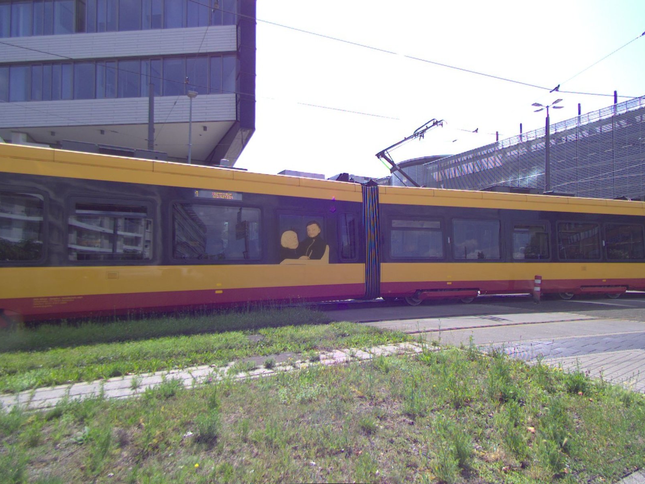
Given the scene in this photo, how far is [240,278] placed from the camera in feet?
29.5

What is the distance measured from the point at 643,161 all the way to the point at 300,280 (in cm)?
6394

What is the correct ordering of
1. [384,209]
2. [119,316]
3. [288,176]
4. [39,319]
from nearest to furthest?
[39,319] → [119,316] → [288,176] → [384,209]

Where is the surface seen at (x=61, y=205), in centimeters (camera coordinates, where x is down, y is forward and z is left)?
(-82, 953, 612)

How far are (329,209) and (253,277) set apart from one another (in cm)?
258

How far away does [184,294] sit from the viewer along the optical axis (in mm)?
8416

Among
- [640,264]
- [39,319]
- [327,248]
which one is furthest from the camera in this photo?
[640,264]

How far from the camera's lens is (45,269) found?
286 inches

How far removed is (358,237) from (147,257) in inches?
212

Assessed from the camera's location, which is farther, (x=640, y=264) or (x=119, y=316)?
(x=640, y=264)

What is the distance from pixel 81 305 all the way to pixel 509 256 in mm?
11180

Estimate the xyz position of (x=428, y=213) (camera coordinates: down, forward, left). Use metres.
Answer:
(-0.79, 11.39, -3.07)

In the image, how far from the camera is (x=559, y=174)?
2532 inches

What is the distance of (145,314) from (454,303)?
25.4 ft

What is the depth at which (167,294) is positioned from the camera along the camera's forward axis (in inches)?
325

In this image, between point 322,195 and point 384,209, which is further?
point 384,209

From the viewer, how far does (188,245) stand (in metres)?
8.43

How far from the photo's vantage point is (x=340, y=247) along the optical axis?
10.3 m

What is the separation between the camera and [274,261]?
9366mm

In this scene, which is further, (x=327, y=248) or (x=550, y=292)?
(x=550, y=292)

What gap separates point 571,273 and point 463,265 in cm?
411

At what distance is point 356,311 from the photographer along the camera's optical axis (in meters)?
9.78

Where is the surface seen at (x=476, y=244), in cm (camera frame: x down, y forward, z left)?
(8, 1245, -489)
